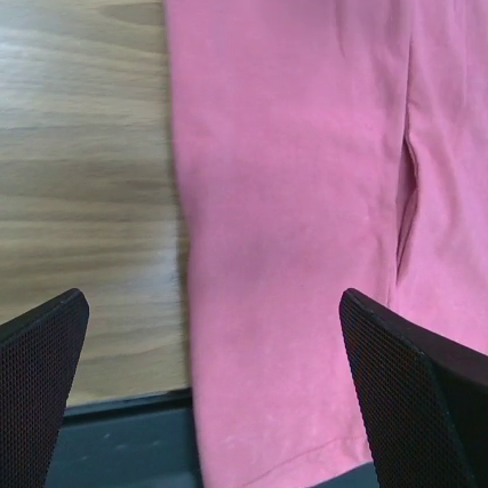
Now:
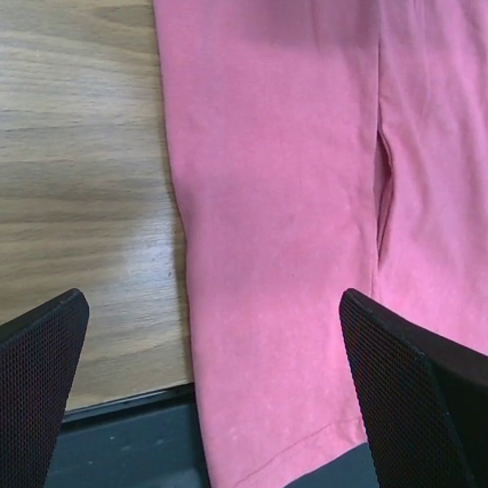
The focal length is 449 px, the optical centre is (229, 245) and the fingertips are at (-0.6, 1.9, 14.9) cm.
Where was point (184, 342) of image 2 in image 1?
[184, 347]
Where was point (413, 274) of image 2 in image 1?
[436, 292]
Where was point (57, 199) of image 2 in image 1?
[59, 198]
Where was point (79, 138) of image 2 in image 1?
[83, 138]
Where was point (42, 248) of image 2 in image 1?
[44, 247]
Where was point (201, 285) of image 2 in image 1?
[202, 290]
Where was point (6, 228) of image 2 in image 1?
[7, 225]
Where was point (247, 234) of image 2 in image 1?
[254, 242]
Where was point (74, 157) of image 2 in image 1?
[77, 157]
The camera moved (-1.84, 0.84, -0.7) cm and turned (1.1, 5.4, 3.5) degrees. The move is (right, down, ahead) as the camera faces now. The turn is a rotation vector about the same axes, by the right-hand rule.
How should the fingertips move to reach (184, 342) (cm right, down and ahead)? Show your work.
Match in image 1: (184, 347)
Lens distortion: small
Corrected for the turn = (184, 347) rotated by (-1.1, -5.4, -3.5) degrees = (147, 361)
Disparity in x = 147 - 184 = -37 px
Pixels from centre = 147 - 229 = -82 px
Depth = (focal length * move right - pixels from centre * move ahead) / disparity = (449 * (-1.84) - (-82) * (-0.7)) / (-37) = (-826.16 - 57.4) / (-37) = -883.56 / (-37) = 23.9 cm
Right of the camera = (x - centre x) * depth / focal length = (184 - 229) * 23.9 / 449 = -2.4 cm
Down from the camera = (y - centre y) * depth / focal length = (342 - 245) * 23.9 / 449 = 5.2 cm
Offset = (right, down, depth) - fingertips = (-2.4, 5.2, 23.9) - (-0.6, 1.9, 14.9) = (-1.8, 3.3, 9.0) cm
Between the fingers? no
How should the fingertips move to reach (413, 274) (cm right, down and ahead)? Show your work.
Match in image 1: (436, 292)
Lens distortion: small
Corrected for the turn = (436, 292) rotated by (-1.1, -5.4, -3.5) degrees = (390, 288)
Disparity in x = 390 - 413 = -23 px
Pixels from centre = 390 - 229 = 161 px
Depth = (focal length * move right - pixels from centre * move ahead) / disparity = (449 * (-1.84) - 161 * (-0.7)) / (-23) = (-826.16 - (-112.7)) / (-23) = -713.46 / (-23) = 31.0 cm
Right of the camera = (x - centre x) * depth / focal length = (413 - 229) * 31.0 / 449 = 12.7 cm
Down from the camera = (y - centre y) * depth / focal length = (274 - 245) * 31.0 / 449 = 2.0 cm
Offset = (right, down, depth) - fingertips = (12.7, 2.0, 31.0) - (-0.6, 1.9, 14.9) = (13.3, 0.1, 16.1) cm
Between the fingers? no
